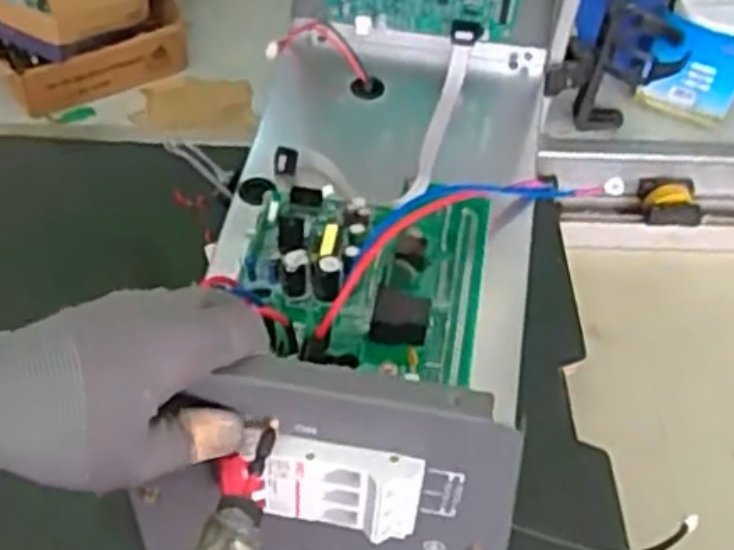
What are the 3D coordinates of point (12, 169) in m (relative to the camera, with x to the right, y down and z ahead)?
(-0.355, -0.104, 0.950)

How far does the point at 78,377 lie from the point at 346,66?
46.8 cm

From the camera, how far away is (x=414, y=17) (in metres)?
0.743

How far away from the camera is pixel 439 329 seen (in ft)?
1.932

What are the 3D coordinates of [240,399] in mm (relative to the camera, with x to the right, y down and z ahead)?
(-56, 55, 412)

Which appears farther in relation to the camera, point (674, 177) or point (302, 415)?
point (674, 177)

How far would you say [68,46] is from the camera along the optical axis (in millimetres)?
968

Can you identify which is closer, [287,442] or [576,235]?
[287,442]

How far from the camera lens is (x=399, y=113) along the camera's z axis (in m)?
0.766

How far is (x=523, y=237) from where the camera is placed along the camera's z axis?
663mm

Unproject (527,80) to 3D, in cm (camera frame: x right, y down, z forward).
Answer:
(12.4, -15.0, 78.1)

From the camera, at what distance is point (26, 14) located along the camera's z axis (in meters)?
0.947

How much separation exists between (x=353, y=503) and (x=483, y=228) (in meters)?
0.261

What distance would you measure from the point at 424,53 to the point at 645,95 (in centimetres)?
36.6

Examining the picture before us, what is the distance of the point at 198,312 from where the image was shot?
39.7 centimetres

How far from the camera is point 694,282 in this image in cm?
100.4

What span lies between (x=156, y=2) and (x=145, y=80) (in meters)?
0.094

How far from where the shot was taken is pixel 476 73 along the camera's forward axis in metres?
0.777

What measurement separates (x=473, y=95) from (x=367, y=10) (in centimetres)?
10.8

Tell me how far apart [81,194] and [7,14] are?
18.6 cm
